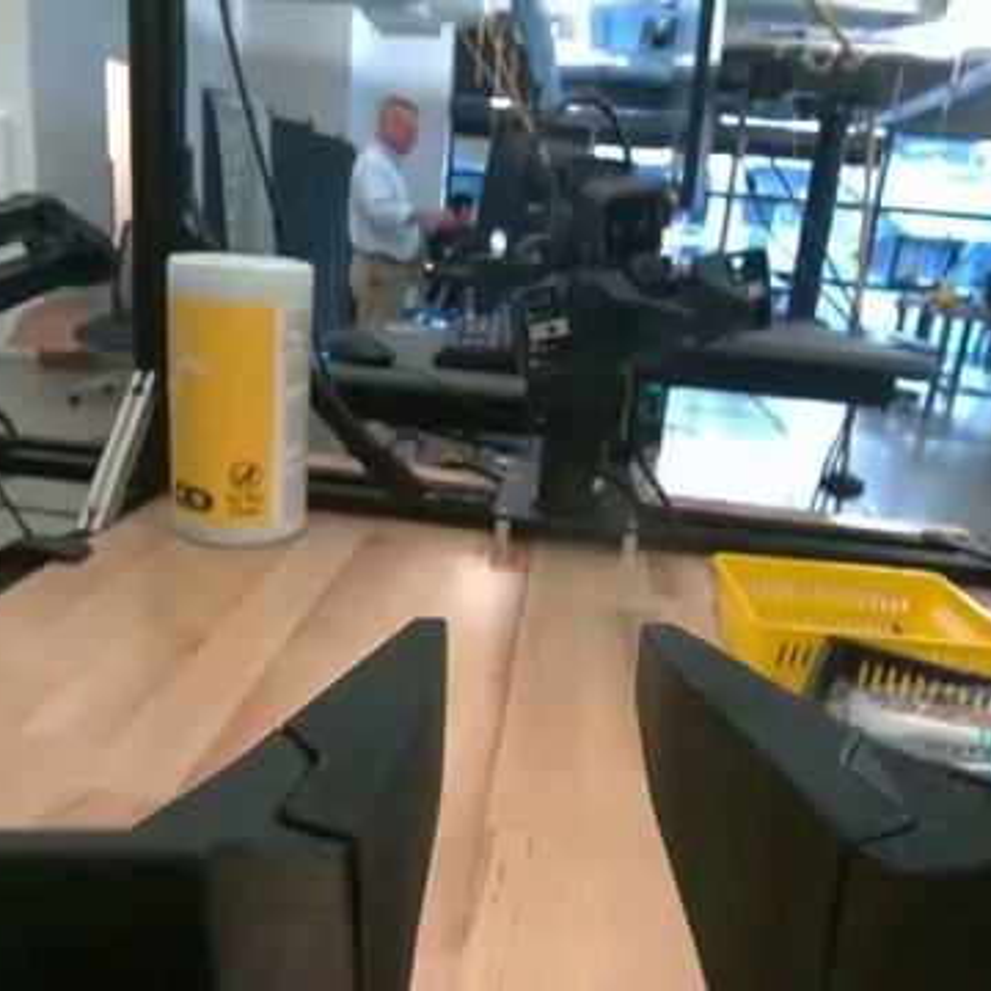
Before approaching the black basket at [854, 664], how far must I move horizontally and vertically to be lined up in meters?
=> Needs 0.192 meters to the right and 0.194 meters down to point at the black basket at [854, 664].
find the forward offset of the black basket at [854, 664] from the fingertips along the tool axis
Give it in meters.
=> The black basket at [854, 664] is 0.321 meters ahead.
